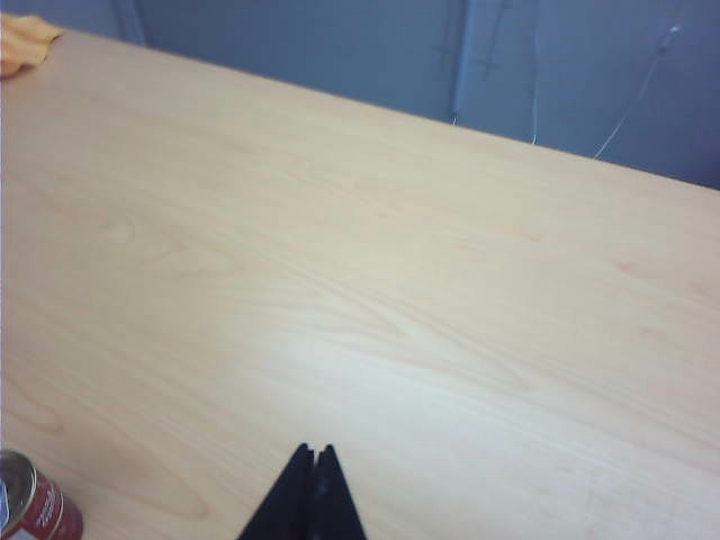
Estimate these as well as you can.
Prompt: Is an orange cloth visible?
Response: yes

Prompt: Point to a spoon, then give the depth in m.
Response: I don't see a spoon.

